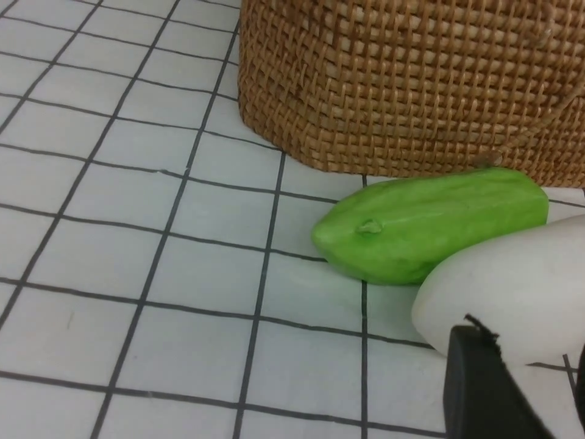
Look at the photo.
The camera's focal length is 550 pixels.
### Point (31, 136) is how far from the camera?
28.0 cm

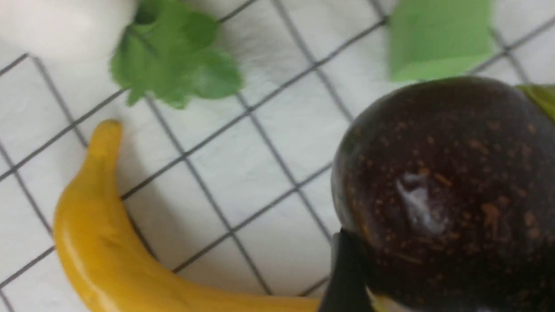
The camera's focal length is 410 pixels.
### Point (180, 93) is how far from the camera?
19.9 cm

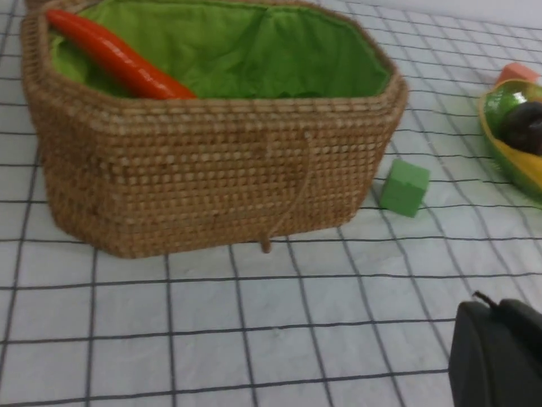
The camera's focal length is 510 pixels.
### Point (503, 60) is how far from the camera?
75.2 cm

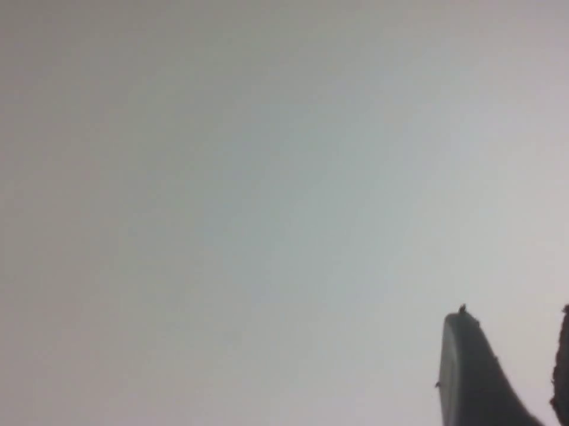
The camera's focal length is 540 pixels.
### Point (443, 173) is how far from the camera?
40.8 cm

